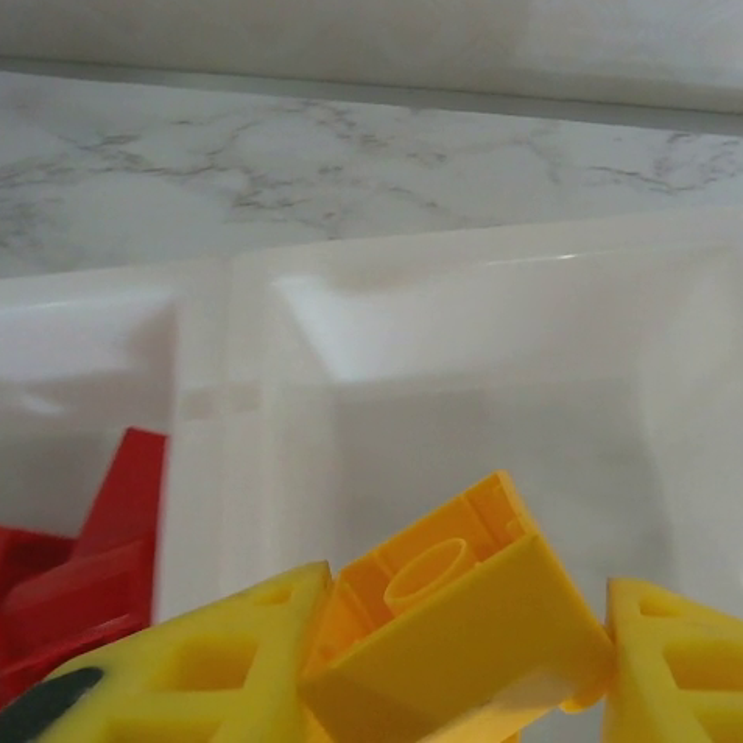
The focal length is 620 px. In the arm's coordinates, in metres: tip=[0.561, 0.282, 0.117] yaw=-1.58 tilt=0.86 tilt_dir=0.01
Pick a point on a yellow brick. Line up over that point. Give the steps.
Yellow brick: pixel (443, 611)
Where the gripper would land: (469, 610)
Error right in the picture ≈ -0.003 m
Error up in the picture ≈ -0.002 m
Picture right, in the arm's axes = (cos(yaw), sin(yaw)) = (cos(-1.58), sin(-1.58)) = (-0.009, -1.000)
Picture up, in the arm's axes = (-sin(yaw), cos(yaw)) = (1.000, -0.009)
Move = error right × picture right + error up × picture up = -0.003 × (-0.009, -1.000) + (-0.002) × (1.000, -0.009) = (-0.002, 0.003) m
Goal = tip + move = (0.561, 0.282) + (-0.002, 0.003) = (0.559, 0.285) m
Length of the move = √((-0.002)² + 0.003²) = 0.004 m
Lined up before the move (within 0.02 m)? 0.004 < 0.02, so yes
